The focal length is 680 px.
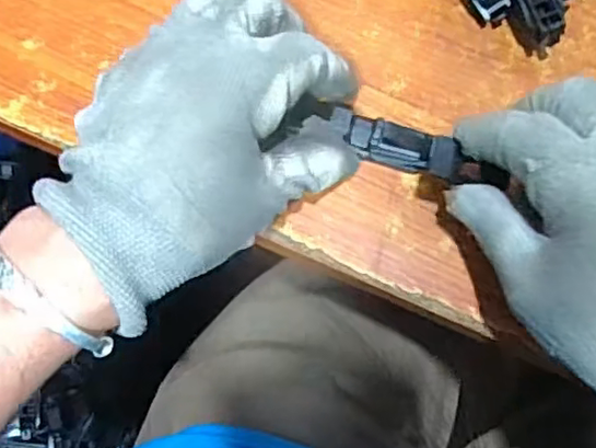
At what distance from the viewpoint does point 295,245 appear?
0.326 meters

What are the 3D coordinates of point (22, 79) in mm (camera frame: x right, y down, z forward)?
(-127, -64, 343)

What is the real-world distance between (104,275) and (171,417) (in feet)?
0.675

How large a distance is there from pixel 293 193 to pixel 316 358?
148 millimetres

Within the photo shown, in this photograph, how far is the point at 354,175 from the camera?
13.15 inches

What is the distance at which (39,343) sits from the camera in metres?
0.251

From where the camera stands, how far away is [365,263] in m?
0.322

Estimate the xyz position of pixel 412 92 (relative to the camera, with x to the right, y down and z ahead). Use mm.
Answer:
(58, -63, 342)

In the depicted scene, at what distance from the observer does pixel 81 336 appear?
10.21 inches

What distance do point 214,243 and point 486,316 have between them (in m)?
0.135

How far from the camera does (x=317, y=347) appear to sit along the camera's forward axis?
410mm

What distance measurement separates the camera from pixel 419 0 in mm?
353

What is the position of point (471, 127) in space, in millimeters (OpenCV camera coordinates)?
(73, -39, 284)

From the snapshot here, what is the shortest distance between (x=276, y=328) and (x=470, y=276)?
0.472 feet

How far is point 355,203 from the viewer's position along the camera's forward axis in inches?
13.01

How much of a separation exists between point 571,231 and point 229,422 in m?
0.250

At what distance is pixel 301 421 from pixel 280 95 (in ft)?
0.690

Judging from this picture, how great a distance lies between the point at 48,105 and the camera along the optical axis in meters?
0.340
